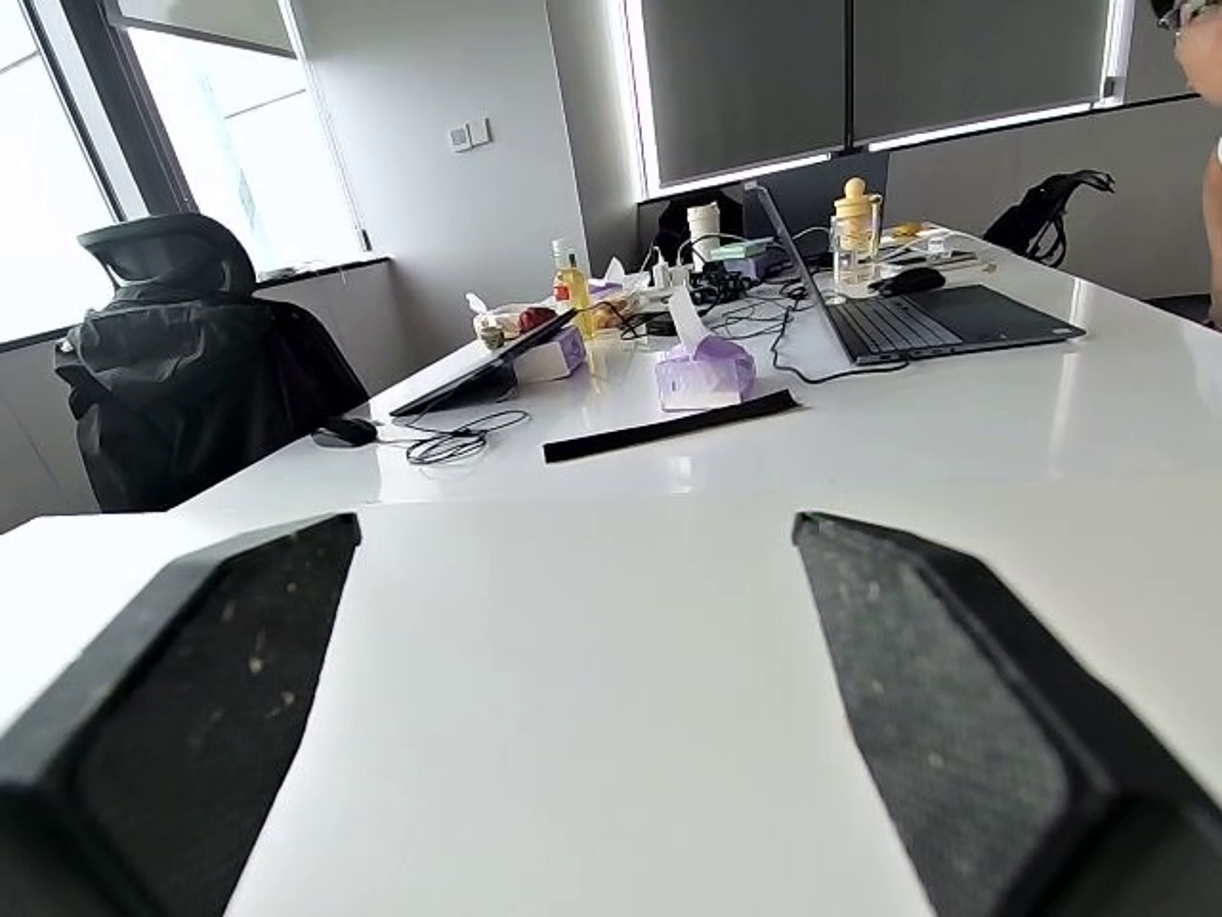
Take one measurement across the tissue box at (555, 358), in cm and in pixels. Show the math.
Actual size ≈ 12.9 cm
Edges: (518, 381), (582, 343)
Size in the image = √((582 - 518)² + (381 - 343)²) = 74 px
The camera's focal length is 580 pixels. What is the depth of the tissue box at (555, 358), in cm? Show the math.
Depth = focal length × actual size / size in the image = 580 × 12.9 / 74 = 101.1 cm
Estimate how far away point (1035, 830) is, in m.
0.050
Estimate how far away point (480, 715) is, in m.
0.321
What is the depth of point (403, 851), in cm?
25.7
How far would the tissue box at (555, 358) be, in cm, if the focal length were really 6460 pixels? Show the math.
Depth = focal length × actual size / size in the image = 6460 × 12.9 / 74 = 1126.1 cm
